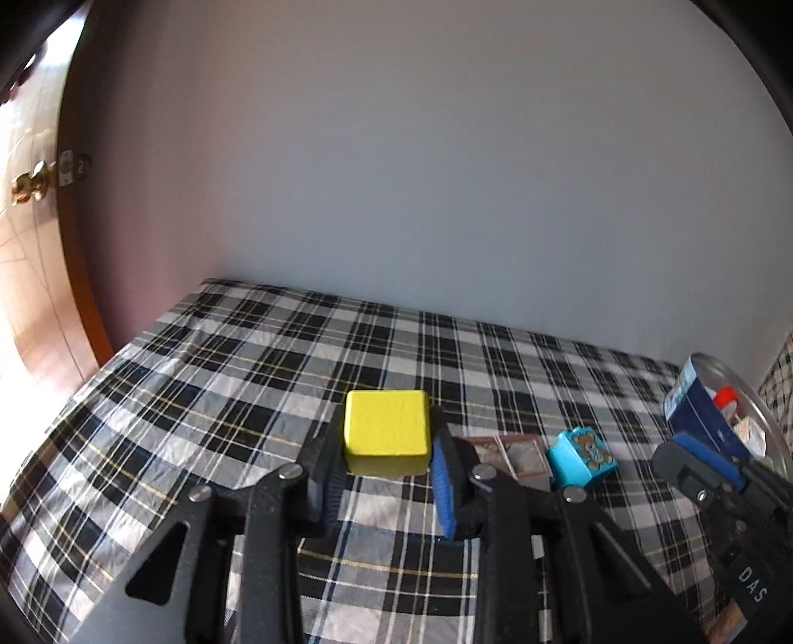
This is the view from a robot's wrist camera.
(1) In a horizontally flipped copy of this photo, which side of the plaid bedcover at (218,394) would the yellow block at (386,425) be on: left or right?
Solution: Left
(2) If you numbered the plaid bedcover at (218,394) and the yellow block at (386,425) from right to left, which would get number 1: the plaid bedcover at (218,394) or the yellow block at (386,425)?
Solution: The yellow block
